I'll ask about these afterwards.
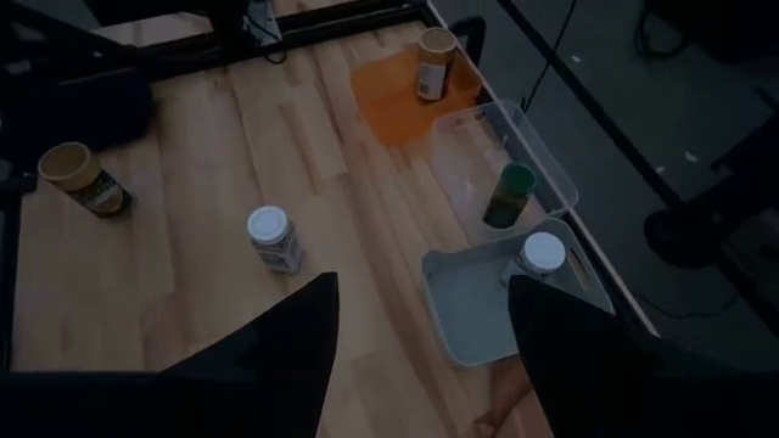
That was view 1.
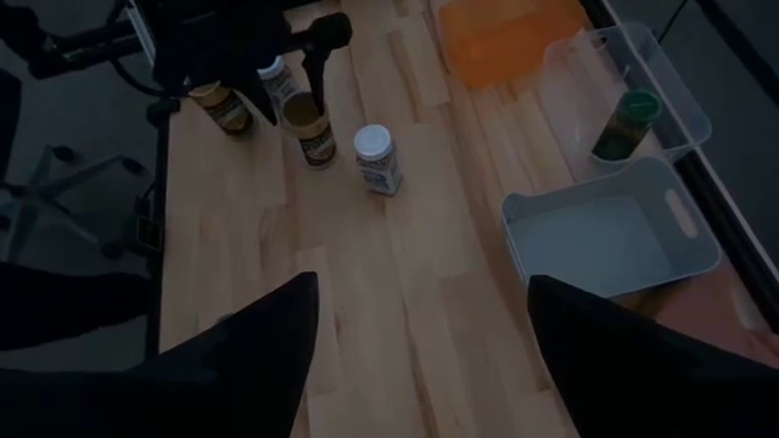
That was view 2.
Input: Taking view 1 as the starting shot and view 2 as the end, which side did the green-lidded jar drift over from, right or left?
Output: left
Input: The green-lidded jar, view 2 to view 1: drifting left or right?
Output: left
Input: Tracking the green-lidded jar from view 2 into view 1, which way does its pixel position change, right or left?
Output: left
